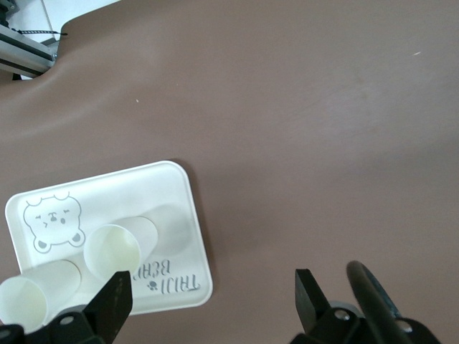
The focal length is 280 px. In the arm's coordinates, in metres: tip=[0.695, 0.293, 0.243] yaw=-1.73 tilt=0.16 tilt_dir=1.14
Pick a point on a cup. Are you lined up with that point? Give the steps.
Cup: pixel (120, 245)
Going straight down, the gripper lands at: (247, 202)
Error right in the image: about -0.171 m
Error up in the image: about -0.052 m
Image right, in the arm's axes = (cos(yaw), sin(yaw)) = (cos(-1.73), sin(-1.73)) = (-0.159, -0.987)
Image up, in the arm's axes = (-sin(yaw), cos(yaw)) = (0.987, -0.159)
Move = error right * image right + error up * image up = -0.171 * (-0.159, -0.987) + (-0.052) * (0.987, -0.159) = (-0.024, 0.177) m
Goal = tip + move = (0.695, 0.293) + (-0.024, 0.177) = (0.671, 0.470) m
Distance to move = sqrt((-0.024)^2 + 0.177^2) = 0.179 m
Lined up (within 0.02 m)? 0.179 >= 0.02, so no
